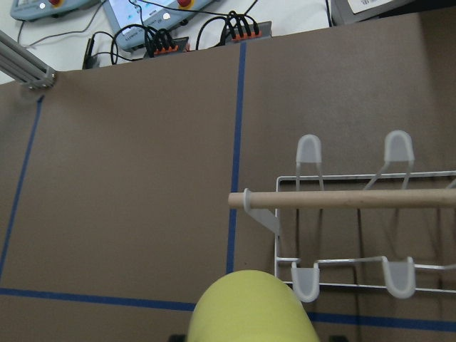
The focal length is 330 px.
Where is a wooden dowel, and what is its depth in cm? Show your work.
Position in the image: (426, 197)
Edge pixels: (352, 190), (353, 207)
Size in pixels = √((353 - 352)² + (207 - 190)²) = 17 px
True size ≈ 1.2 cm
Depth = focal length · true size / size in pixels = 330 · 1.2 / 17 = 23.3 cm
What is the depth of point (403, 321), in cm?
35.0
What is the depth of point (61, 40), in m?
0.831
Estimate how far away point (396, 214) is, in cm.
38.3
